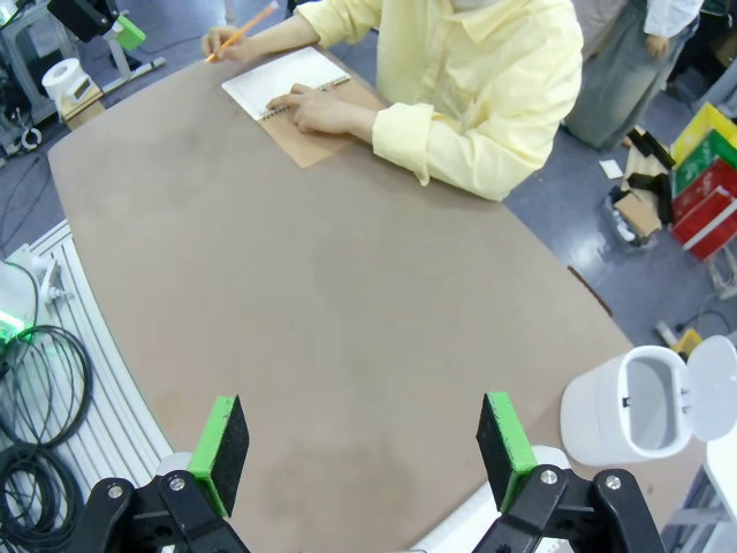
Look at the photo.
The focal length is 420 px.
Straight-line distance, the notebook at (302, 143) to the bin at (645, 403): 65.8 cm.
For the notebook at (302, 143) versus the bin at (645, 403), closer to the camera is the bin.
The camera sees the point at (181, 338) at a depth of 50.9 cm.
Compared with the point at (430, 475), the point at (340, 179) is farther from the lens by 16.5 cm.
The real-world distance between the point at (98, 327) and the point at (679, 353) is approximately 193.3 cm.
